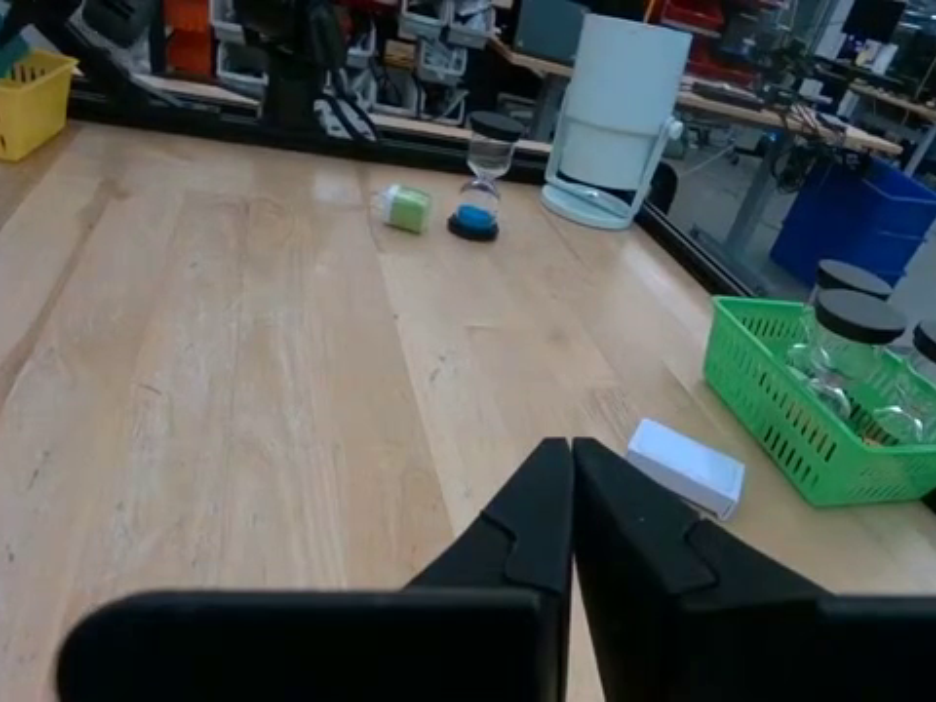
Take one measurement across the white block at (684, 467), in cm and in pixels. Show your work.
Actual span ≈ 6.3 cm
Edge pixels: (628, 439), (740, 495)
Span in pixels = √((740 − 628)² + (495 − 439)²) = 125 px
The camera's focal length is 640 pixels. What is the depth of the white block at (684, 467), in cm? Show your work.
Distance = focal length × actual span ÷ span in pixels = 640 × 6.3 ÷ 125 = 32.3 cm
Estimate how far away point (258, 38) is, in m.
0.575
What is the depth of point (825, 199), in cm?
282.6
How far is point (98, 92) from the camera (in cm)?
56.1
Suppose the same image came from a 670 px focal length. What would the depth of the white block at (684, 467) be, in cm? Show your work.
Distance = focal length × actual span ÷ span in pixels = 670 × 6.3 ÷ 125 = 33.8 cm
